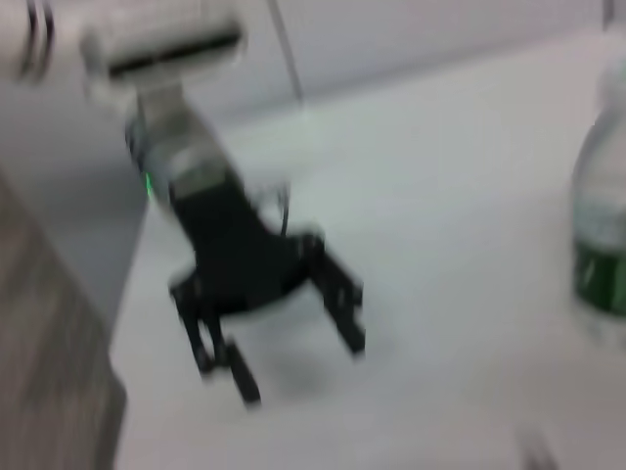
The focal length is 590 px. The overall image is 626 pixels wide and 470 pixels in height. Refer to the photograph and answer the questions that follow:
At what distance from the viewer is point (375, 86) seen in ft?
2.414

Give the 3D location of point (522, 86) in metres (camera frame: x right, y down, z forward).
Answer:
(0.221, -0.163, 0.651)

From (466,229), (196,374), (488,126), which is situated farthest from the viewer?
(488,126)

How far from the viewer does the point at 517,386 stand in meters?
0.350

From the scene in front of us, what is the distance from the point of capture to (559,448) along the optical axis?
314mm

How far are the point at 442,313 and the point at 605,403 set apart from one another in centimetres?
11.4

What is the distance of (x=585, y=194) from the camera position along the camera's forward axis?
0.313 m

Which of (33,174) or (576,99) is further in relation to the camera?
(33,174)

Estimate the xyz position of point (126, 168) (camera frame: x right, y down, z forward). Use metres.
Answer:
(-0.266, -0.093, 0.821)

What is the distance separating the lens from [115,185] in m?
0.836

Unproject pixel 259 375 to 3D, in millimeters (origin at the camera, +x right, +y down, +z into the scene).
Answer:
(-40, 93, 398)

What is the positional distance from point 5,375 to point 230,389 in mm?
644

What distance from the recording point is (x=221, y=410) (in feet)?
1.251

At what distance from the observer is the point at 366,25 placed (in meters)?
0.736

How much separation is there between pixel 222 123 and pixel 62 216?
29.0 cm

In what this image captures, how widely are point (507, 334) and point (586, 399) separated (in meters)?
0.063

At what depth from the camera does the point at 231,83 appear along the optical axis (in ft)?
2.515

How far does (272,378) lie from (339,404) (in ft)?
0.174

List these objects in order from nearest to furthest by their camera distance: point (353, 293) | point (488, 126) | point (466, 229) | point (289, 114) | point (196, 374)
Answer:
point (353, 293) < point (196, 374) < point (466, 229) < point (488, 126) < point (289, 114)

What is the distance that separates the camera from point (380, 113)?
2.220 feet

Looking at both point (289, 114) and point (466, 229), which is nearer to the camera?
point (466, 229)

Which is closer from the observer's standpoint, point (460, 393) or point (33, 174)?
point (460, 393)

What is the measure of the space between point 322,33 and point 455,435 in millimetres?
548
